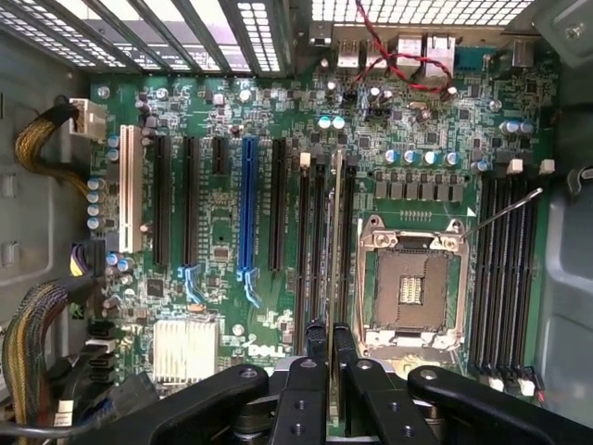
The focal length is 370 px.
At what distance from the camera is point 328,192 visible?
25.2cm

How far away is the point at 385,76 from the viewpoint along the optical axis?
246mm

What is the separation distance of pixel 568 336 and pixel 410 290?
0.099m

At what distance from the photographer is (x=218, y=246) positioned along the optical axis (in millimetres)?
260

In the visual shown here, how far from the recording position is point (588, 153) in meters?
0.216

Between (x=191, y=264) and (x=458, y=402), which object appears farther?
(x=191, y=264)

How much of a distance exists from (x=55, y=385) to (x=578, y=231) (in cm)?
36.8

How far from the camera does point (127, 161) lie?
0.804 feet

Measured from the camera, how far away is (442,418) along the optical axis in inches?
3.77

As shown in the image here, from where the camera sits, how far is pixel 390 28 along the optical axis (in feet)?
0.696

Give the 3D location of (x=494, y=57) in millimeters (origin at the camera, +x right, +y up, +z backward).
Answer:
(132, 112, -240)

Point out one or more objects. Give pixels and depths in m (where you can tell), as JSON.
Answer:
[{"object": "empty processor socket", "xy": [413, 287], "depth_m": 0.255}, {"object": "ram", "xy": [335, 241]}]

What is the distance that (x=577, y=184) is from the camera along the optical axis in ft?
0.743

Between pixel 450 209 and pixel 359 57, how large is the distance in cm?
12.0

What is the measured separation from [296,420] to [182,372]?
0.208m

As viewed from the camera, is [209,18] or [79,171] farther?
[79,171]

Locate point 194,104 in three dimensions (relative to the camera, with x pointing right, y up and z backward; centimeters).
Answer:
(-7.1, 8.5, -25.4)

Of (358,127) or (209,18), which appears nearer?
(209,18)
